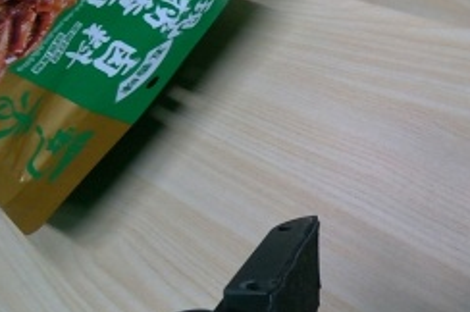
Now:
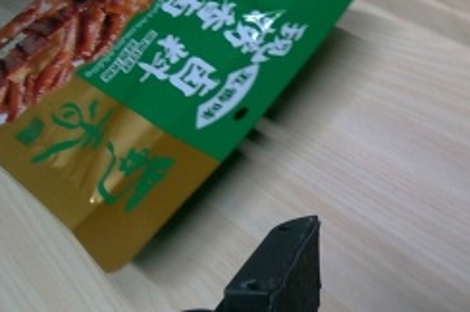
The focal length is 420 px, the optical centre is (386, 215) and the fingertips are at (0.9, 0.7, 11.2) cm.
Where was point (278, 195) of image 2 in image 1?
[193, 154]
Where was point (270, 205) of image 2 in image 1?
[186, 164]
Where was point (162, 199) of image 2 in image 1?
[80, 166]
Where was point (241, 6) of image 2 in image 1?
out of view
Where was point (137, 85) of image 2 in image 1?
[64, 72]
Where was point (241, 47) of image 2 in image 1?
[160, 27]
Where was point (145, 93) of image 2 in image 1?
[71, 78]
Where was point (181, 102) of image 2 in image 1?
[104, 82]
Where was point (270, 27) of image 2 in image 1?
[186, 6]
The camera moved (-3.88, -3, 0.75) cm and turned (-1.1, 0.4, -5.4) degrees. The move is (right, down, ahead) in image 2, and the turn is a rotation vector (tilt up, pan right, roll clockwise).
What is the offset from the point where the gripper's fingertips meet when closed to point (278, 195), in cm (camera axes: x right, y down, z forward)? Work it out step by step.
Match in image 1: (193, 154)
Lens distortion: small
Without the rotation = (193, 154) rotated by (1.1, -0.4, 5.4) degrees = (196, 127)
Shift in x = 196 - 278 = -82 px
Pixels from centre = 196 - 386 = -190 px
Depth = (focal length * move right - pixels from centre * move ahead) / shift = (420 * (-3.88) - (-190) * 0.75) / (-82) = (-1629.6 - (-142.5)) / (-82) = -1487.1 / (-82) = 18.1 cm
Right of the camera = (x - centre x) * depth / focal length = (278 - 386) * 18.1 / 420 = -4.7 cm
Down from the camera = (y - centre y) * depth / focal length = (195 - 215) * 18.1 / 420 = -0.9 cm
Offset = (right, down, depth) - fingertips = (-4.7, -0.9, 18.1) - (0.9, 0.7, 11.2) = (-5.6, -1.6, 6.9) cm
If I closed now, would that point be between the fingertips? no
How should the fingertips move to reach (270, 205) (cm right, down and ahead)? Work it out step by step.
Match in image 1: (186, 164)
Lens distortion: small
Without the rotation = (186, 164) rotated by (1.1, -0.4, 5.4) degrees = (188, 137)
Shift in x = 188 - 270 = -82 px
Pixels from centre = 188 - 386 = -198 px
Depth = (focal length * move right - pixels from centre * move ahead) / shift = (420 * (-3.88) - (-198) * 0.75) / (-82) = (-1629.6 - (-148.5)) / (-82) = -1481.1 / (-82) = 18.1 cm
Right of the camera = (x - centre x) * depth / focal length = (270 - 386) * 18.1 / 420 = -5.0 cm
Down from the camera = (y - centre y) * depth / focal length = (205 - 215) * 18.1 / 420 = -0.4 cm
Offset = (right, down, depth) - fingertips = (-5.0, -0.4, 18.1) - (0.9, 0.7, 11.2) = (-5.9, -1.1, 6.9) cm
If I closed now, would that point be between the fingertips? no
